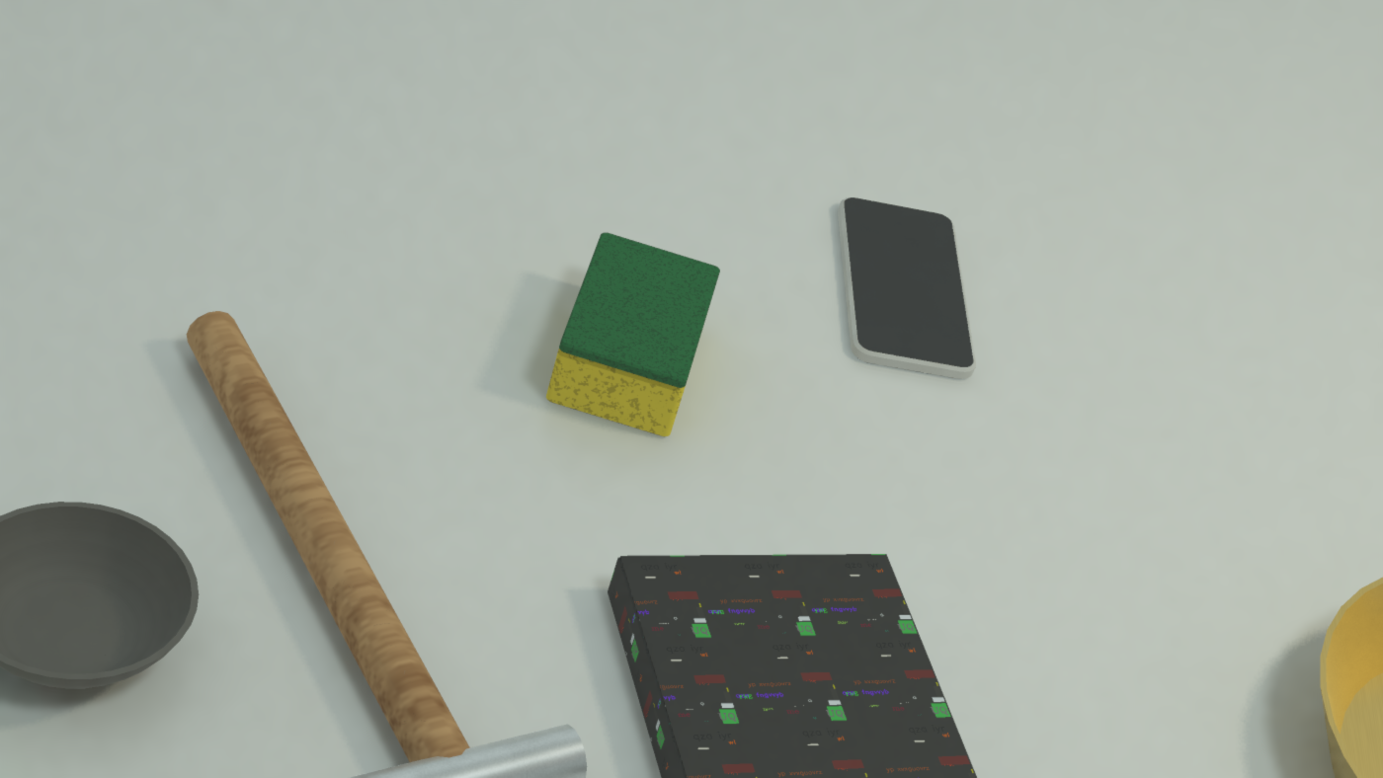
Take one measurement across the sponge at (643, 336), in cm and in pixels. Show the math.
Actual size ≈ 6.5 cm
Opposite edges: (571, 314), (695, 353)
Apparent size = √((695 − 571)² + (353 − 314)²) = 130 px
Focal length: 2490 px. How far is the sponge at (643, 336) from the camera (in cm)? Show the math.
Distance from the camera = focal length × actual size / apparent size = 2490 × 6.5 / 130 = 124.5 cm
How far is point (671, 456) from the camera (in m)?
1.243
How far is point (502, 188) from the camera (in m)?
1.379
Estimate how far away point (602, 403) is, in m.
1.244
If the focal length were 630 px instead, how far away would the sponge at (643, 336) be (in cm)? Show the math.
Distance from the camera = focal length × actual size / apparent size = 630 × 6.5 / 130 = 31.5 cm
